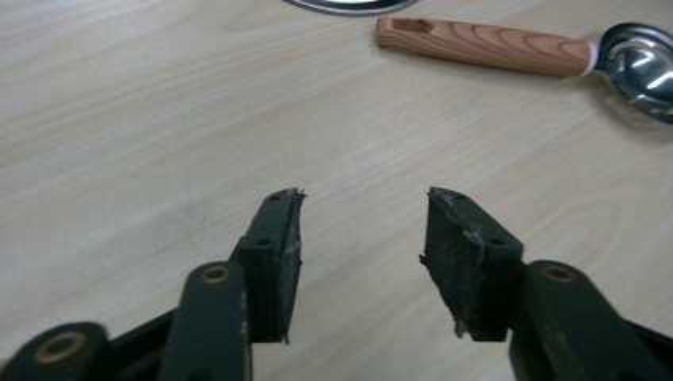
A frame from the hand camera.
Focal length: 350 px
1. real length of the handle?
Roughly 12.7cm at its longest.
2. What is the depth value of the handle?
Close to 19.1cm.
